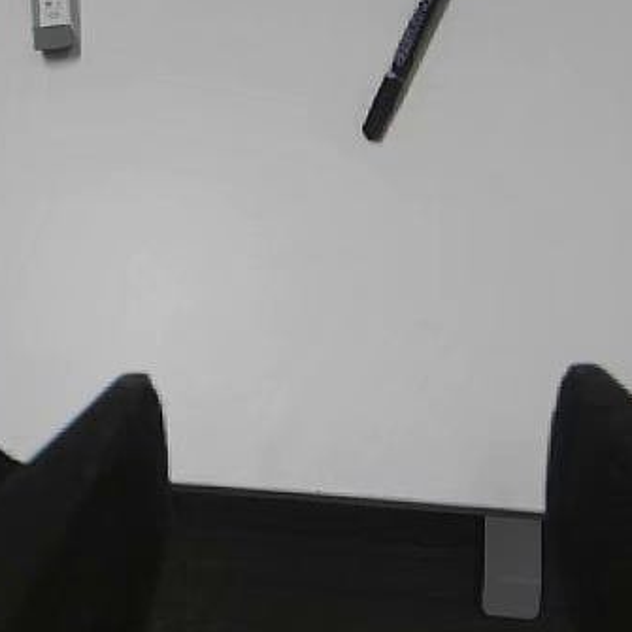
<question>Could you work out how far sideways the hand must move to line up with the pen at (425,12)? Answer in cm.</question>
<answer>right by 3.2</answer>
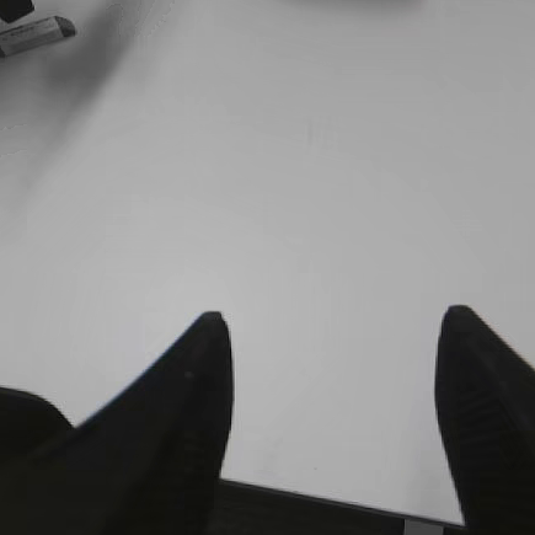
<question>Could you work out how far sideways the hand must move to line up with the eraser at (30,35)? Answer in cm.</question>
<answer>left by 21.8</answer>
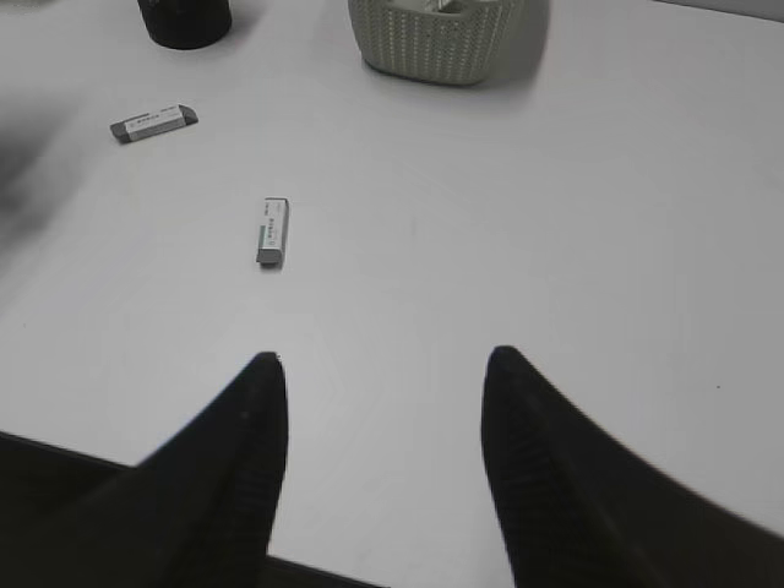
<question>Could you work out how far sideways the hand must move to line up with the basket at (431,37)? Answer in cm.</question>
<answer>right by 4.2</answer>
